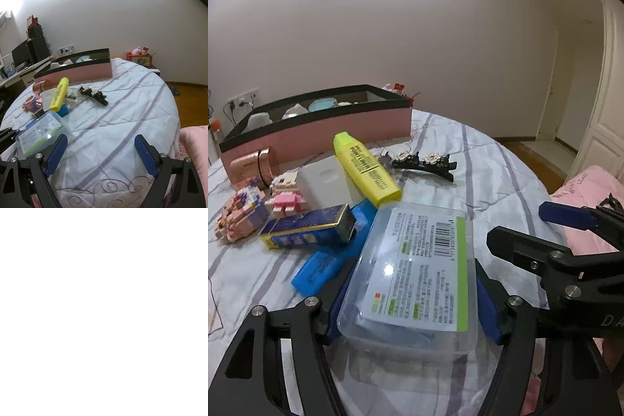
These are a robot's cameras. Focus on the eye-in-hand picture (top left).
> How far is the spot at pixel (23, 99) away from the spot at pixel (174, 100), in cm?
45 centimetres
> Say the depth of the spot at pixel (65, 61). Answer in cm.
34 centimetres
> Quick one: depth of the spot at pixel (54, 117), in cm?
13 centimetres
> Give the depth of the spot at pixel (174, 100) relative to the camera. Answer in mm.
177 millimetres
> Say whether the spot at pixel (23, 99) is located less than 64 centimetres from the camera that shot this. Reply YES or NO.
YES
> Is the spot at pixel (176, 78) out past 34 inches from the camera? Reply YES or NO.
YES
